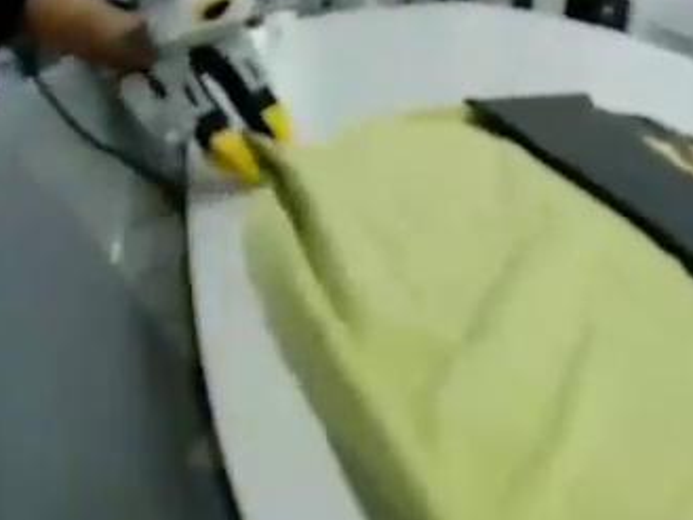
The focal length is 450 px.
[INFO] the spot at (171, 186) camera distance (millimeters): 348
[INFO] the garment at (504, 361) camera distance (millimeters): 141
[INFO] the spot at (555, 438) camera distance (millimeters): 115
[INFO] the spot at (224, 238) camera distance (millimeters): 268
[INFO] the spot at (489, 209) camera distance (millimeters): 239
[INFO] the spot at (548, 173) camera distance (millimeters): 265
